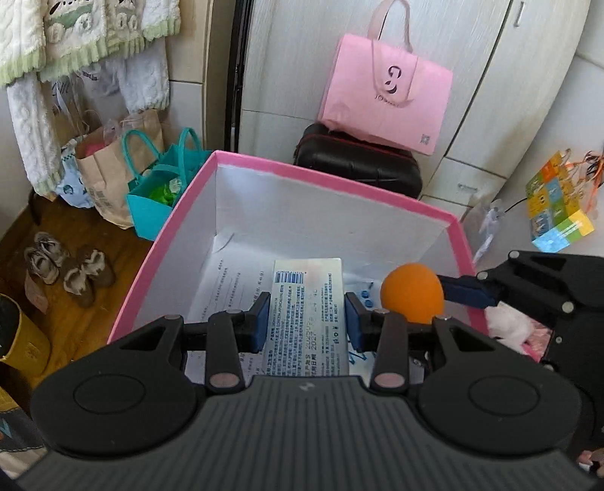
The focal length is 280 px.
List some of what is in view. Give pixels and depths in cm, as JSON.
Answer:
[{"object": "pink-rimmed box", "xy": [430, 211], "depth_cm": 20.9}, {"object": "tissue pack", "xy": [306, 314], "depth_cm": 12.8}]

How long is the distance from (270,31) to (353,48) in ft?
0.76

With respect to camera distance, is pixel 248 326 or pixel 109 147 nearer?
pixel 248 326

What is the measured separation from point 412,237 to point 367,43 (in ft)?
1.99

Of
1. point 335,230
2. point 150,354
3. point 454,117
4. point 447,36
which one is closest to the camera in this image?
point 150,354

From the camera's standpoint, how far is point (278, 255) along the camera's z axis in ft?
0.89

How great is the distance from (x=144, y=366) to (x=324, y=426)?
0.160 ft

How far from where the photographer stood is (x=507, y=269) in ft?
0.44

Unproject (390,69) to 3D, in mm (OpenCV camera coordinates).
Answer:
(217, -416, 606)

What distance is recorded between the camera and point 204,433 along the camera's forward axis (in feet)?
0.14

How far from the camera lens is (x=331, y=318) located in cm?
12.5

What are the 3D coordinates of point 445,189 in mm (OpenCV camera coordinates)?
(546, -170, 990)

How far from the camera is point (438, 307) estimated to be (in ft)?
0.46

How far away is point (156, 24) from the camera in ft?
1.75

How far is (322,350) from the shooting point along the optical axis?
0.375 ft

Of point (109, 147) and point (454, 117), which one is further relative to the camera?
point (454, 117)

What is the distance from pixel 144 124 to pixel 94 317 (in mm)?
685

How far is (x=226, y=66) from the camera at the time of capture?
0.89 m
